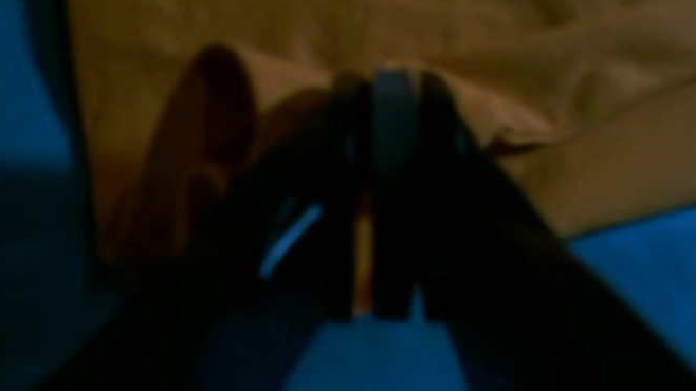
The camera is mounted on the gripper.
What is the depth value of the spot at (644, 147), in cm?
That's 17.3 cm.
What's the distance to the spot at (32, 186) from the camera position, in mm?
About 132 mm from the camera.
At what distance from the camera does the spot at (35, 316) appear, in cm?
Close to 13.2 cm.
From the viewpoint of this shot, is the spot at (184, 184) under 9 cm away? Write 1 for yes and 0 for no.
0
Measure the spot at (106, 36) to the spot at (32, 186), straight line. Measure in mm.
About 37 mm apart.
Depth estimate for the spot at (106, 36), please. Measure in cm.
The camera is 13.4 cm from the spot at (106, 36).
